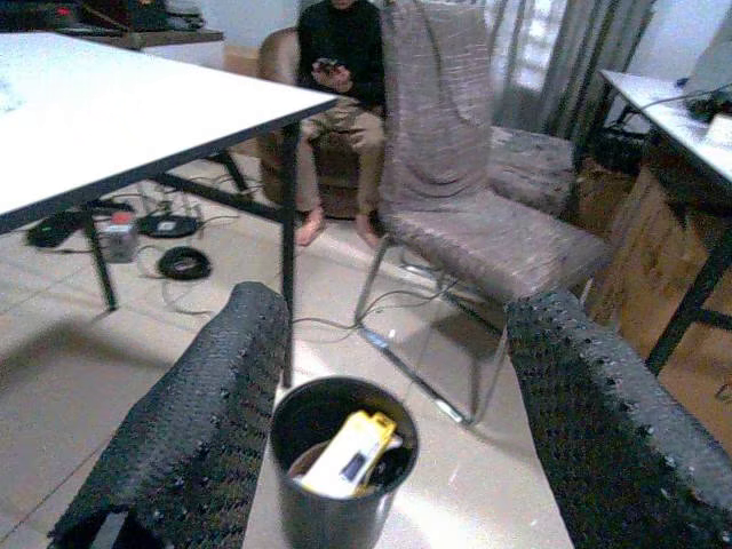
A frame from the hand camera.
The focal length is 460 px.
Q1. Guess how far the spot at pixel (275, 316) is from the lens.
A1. Roughly 0.096 m.

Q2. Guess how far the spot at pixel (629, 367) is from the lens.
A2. Roughly 0.069 m.

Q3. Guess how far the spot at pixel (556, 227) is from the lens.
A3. Roughly 1.131 m.

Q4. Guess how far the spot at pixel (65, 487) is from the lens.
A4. Roughly 0.897 m.

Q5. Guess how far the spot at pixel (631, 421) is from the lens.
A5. Roughly 0.062 m.

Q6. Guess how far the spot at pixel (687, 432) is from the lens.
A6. Roughly 0.059 m.

